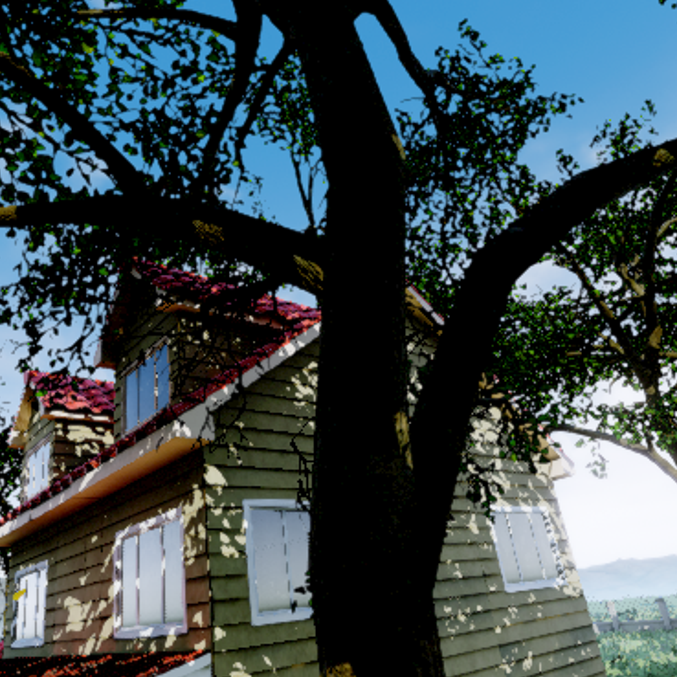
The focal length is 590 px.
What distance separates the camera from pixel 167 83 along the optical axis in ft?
18.4

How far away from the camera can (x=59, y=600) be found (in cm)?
924

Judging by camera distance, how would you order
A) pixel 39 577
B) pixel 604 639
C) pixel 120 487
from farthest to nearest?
1. pixel 604 639
2. pixel 39 577
3. pixel 120 487

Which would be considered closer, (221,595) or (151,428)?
(221,595)

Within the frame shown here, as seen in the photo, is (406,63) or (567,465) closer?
(406,63)

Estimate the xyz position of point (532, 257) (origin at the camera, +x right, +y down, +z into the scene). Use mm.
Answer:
(880, -360, 2823)

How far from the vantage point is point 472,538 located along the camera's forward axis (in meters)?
9.58

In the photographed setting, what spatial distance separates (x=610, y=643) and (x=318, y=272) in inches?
1594

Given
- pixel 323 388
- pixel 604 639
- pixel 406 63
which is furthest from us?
pixel 604 639

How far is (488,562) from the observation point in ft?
31.6

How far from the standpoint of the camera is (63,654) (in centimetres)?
872

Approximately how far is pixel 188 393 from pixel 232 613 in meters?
2.75

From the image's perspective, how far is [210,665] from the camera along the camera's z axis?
5831 millimetres

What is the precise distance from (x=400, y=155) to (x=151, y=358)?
257 inches

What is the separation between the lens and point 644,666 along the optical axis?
26.4 metres

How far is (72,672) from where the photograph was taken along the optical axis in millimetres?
6898

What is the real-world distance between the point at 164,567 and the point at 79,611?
2.74 metres

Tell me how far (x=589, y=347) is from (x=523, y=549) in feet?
58.0

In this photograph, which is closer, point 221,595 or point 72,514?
point 221,595

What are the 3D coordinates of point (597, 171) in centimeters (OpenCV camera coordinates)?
(128, -83, 313)

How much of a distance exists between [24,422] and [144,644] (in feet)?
24.0

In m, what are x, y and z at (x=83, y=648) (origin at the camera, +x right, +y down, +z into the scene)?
(-3.81, 4.63, 8.22)

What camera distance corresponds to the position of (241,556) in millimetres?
6570
